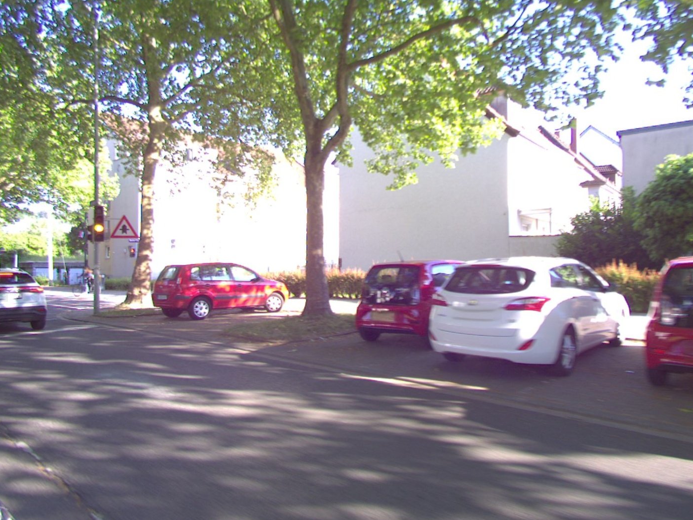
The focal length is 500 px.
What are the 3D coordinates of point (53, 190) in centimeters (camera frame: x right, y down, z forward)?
(-1834, -428, 3258)

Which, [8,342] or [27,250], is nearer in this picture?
[8,342]

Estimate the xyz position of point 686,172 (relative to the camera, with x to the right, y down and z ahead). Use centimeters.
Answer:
(933, -231, 1295)

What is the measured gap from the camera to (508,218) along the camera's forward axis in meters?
21.4

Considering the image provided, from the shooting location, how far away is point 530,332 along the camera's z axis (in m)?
5.57

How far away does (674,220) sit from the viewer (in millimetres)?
13300

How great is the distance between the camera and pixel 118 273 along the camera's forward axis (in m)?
43.5

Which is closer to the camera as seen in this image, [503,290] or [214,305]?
[503,290]

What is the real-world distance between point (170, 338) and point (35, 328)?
4300mm

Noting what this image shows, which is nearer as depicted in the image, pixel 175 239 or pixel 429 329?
pixel 429 329

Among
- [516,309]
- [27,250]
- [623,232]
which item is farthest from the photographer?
[27,250]

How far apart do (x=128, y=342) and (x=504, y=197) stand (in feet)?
54.3

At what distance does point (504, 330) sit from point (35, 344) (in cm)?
923

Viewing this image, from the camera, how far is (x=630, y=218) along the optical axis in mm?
15735

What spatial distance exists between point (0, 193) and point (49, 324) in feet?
87.7

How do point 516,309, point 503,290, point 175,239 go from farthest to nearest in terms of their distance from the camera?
point 175,239 > point 503,290 > point 516,309

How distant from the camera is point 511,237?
838 inches

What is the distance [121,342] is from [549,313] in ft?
27.0

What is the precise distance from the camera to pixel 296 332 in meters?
9.47

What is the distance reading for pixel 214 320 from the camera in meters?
13.7

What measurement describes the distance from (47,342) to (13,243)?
245 ft

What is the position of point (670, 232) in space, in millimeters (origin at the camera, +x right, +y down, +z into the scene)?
(9591, -786, 14026)

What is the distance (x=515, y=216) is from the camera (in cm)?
2195
